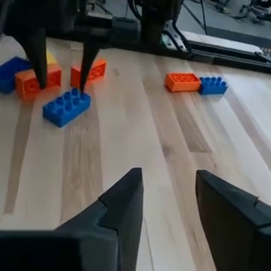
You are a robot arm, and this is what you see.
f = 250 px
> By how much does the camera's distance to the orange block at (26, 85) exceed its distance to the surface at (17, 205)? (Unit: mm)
approximately 104 millimeters
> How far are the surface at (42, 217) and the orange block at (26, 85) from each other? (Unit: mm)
approximately 197 millimeters
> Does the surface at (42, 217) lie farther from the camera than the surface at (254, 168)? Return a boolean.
false
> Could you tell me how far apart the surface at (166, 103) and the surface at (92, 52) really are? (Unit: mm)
approximately 187 millimeters
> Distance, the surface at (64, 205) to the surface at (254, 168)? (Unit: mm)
approximately 282 millimeters
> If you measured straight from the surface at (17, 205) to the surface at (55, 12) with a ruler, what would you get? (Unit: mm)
approximately 187 millimeters
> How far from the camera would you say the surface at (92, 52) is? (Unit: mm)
approximately 293 millimeters
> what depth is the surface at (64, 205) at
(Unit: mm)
approximately 265 millimeters
